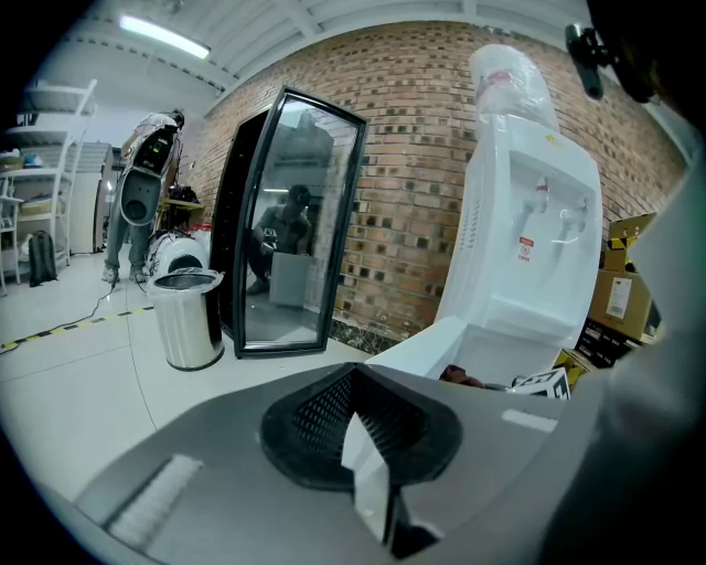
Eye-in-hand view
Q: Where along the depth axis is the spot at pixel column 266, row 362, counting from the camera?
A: The depth is 58.2 cm.
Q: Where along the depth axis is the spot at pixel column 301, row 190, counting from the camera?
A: The depth is 53.3 cm.
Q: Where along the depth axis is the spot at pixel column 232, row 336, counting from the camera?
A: The depth is 64.6 cm.
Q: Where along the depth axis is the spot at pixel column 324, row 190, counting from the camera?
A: The depth is 57.4 cm.
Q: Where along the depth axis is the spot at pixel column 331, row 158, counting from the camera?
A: The depth is 54.8 cm.
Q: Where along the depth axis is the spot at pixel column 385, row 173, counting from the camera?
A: The depth is 67.8 cm.
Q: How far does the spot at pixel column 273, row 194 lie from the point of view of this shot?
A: Around 48.8 cm.
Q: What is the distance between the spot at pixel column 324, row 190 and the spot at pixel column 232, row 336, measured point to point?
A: Around 74.8 cm, point to point.
